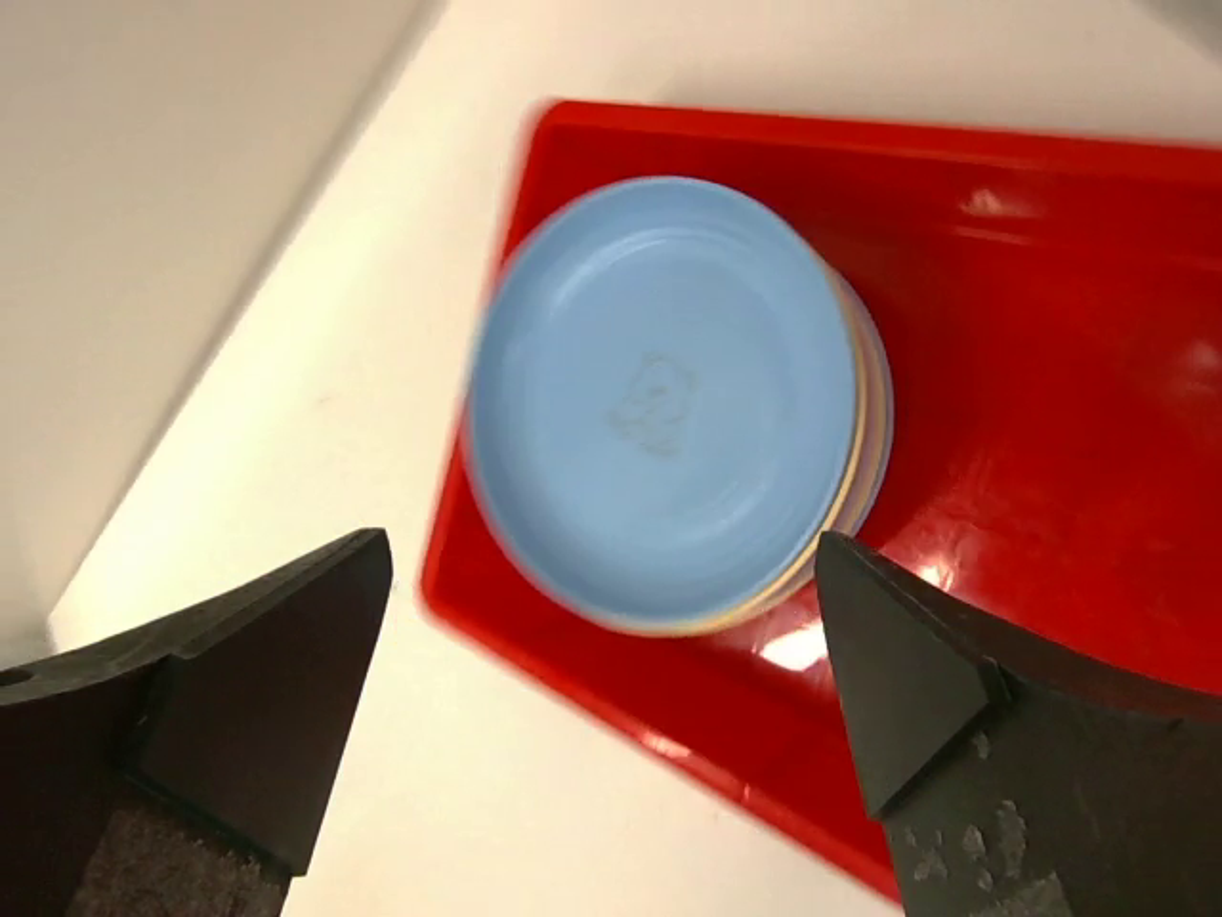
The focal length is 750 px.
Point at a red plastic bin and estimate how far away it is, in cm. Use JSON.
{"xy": [1037, 276], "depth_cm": 34.0}
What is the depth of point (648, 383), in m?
0.361
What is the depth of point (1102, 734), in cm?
5.9
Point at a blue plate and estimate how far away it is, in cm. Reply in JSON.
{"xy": [663, 411], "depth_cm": 35.7}
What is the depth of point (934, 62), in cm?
37.5
